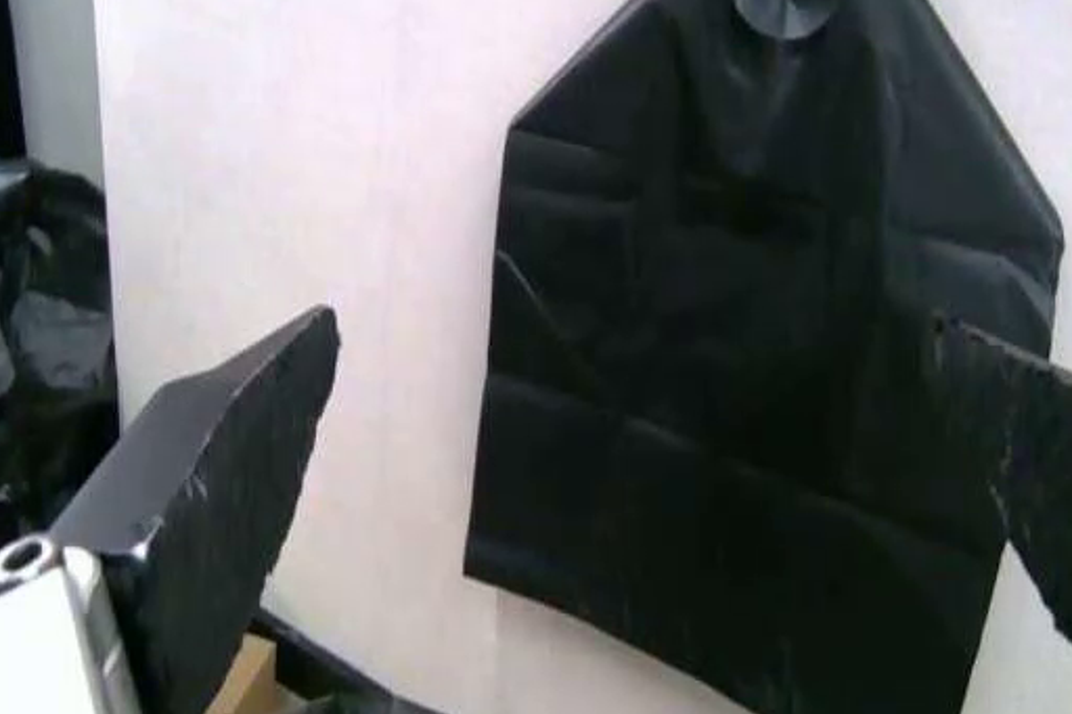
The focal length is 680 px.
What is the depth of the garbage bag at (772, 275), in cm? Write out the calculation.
True span ≈ 30.6 cm
Edges: (497, 239), (1051, 312)
Span in the image = sqrt((1051 - 497)^2 + (312 - 239)^2) = 559 px
Distance = focal length * true span / span in the image = 680 * 30.6 / 559 = 37.2 cm
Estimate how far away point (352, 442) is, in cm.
56.5
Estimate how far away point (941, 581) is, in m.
0.36
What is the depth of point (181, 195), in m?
0.61
